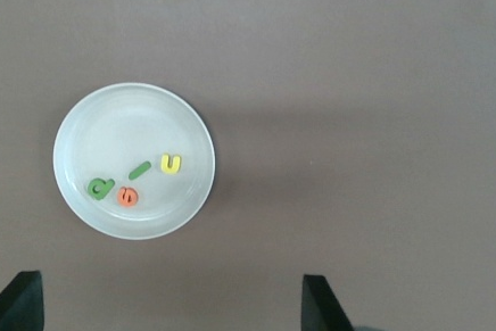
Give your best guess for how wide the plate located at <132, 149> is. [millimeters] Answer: 197
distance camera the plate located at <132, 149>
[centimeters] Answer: 55.8
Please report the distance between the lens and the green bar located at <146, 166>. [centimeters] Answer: 55.9
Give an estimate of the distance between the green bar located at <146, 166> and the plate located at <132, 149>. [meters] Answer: 0.028
